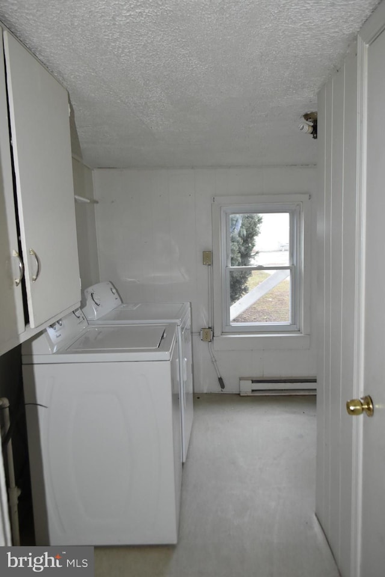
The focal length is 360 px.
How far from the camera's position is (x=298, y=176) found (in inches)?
120

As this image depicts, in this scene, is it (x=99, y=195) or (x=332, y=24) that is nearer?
(x=332, y=24)

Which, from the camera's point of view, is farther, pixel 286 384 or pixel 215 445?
pixel 286 384

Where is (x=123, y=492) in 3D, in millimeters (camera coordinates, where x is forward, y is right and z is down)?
(1626, -311, 922)

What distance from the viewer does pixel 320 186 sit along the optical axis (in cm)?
159

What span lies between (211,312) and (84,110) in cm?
195

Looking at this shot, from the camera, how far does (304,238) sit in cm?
308

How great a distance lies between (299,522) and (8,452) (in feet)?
4.65

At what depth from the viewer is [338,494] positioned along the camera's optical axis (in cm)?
145

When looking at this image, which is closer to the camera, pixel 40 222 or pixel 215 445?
pixel 40 222

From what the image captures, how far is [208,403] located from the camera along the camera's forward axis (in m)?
3.10

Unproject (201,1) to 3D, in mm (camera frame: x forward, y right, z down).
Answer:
(932, 23, -743)

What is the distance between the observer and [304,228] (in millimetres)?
3070

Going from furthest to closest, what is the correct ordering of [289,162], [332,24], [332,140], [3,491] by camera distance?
1. [289,162]
2. [332,140]
3. [332,24]
4. [3,491]

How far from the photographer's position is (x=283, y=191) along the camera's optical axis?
3.07 metres

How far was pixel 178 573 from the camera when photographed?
1.53 meters

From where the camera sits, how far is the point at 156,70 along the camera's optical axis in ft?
4.33

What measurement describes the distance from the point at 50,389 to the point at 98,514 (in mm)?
619

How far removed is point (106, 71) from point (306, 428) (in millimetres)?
2564

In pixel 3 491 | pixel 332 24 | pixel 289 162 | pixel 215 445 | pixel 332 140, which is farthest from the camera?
pixel 289 162

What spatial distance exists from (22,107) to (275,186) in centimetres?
235

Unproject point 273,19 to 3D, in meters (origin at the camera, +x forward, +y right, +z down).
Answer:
(1.02, 0.23, -0.76)

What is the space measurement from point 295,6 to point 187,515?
2148mm
